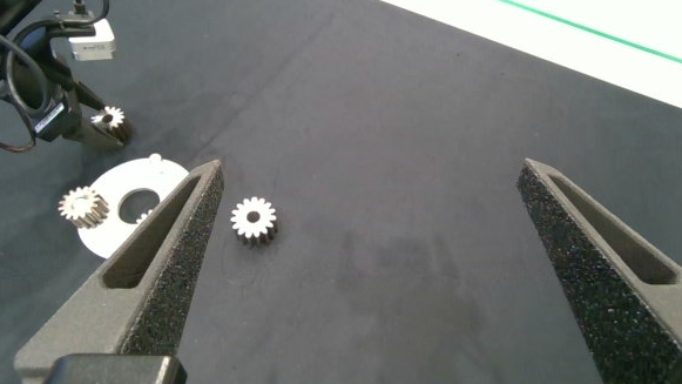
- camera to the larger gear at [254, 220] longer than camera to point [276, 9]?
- No
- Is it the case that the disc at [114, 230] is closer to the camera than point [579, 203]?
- No
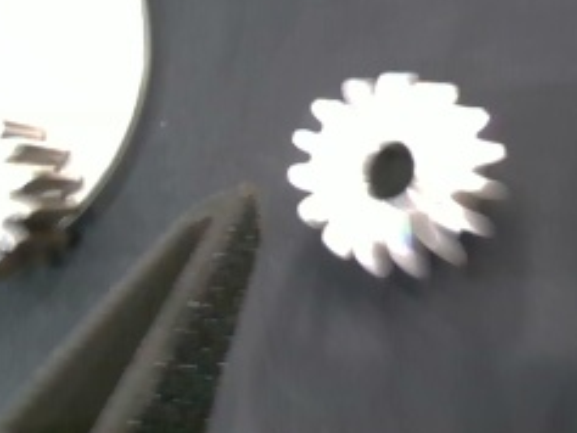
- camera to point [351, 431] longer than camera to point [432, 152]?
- Yes
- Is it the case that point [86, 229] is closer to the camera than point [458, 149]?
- No
